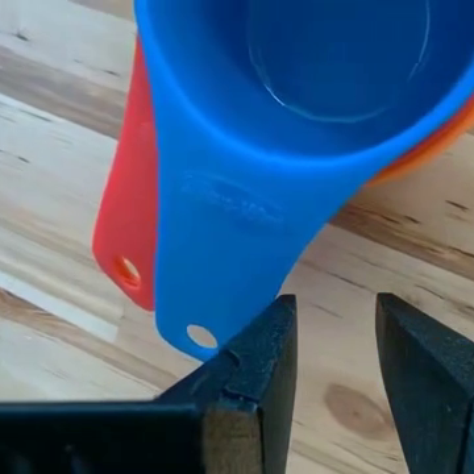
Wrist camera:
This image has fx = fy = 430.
the blue measuring cup seen at <306, 86> offset above or below gripper aim (wrist camera) - 2.1 inches up
end effector to the blue measuring cup seen at <306, 86> axial - 1.8 inches
L/R offset to the blue measuring cup seen at <306, 86> - 0.4 inches to the left
